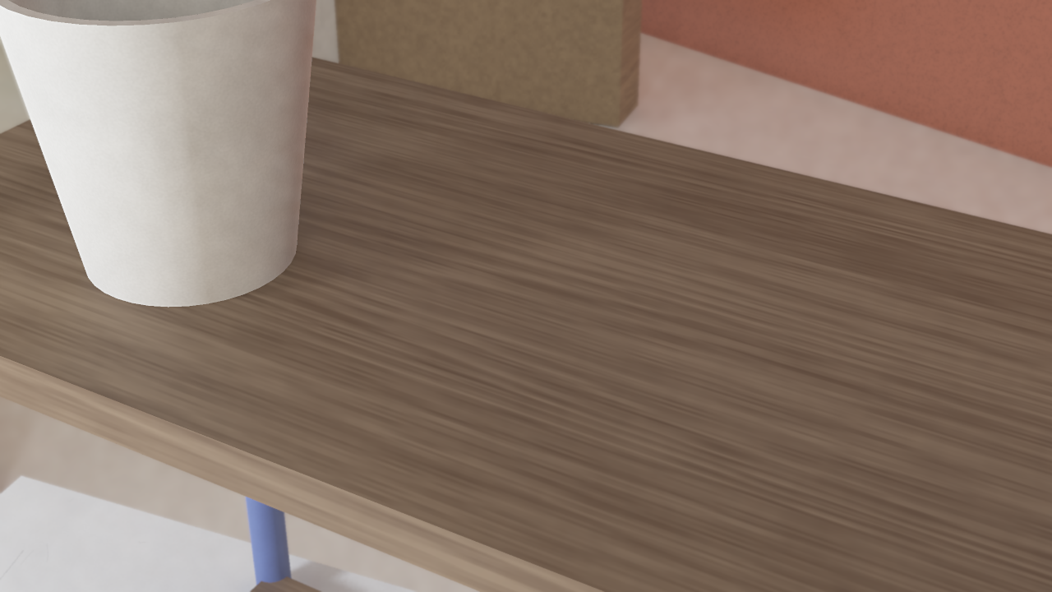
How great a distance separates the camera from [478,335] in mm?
379

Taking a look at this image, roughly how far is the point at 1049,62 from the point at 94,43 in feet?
7.696

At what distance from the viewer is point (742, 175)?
455 mm

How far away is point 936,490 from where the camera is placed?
32.6cm

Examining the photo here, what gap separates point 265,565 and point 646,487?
384mm

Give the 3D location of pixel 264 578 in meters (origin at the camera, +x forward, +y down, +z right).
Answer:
(0.680, 0.126, -0.117)

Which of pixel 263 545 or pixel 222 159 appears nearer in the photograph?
pixel 222 159

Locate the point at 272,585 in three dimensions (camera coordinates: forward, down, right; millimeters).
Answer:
(679, 129, -113)

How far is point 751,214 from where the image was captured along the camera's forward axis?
43.4 cm

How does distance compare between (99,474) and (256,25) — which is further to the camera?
(99,474)

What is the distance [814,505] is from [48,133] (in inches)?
7.89

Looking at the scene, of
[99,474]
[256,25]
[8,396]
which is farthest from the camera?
[99,474]

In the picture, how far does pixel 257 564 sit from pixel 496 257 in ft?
1.034

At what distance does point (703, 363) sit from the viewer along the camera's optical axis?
36.8 cm

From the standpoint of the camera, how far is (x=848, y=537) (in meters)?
0.313

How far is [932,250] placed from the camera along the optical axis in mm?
415

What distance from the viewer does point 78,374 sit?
365 mm

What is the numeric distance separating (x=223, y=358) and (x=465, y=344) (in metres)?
0.059

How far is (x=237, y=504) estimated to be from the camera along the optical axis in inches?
70.22

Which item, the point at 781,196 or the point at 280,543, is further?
the point at 280,543

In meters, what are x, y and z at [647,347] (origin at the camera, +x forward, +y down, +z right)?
(0.374, 0.013, 0.030)

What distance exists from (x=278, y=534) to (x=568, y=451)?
1.176 feet

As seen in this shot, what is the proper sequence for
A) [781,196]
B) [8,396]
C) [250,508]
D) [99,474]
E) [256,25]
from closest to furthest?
[256,25], [8,396], [781,196], [250,508], [99,474]
